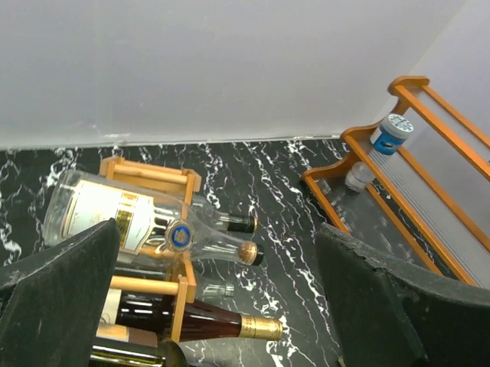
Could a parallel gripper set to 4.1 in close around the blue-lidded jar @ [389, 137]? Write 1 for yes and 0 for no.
1
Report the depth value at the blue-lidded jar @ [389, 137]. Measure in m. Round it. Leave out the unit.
0.72
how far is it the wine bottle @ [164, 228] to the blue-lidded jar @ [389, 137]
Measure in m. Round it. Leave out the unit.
0.58
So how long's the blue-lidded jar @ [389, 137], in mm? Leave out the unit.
87
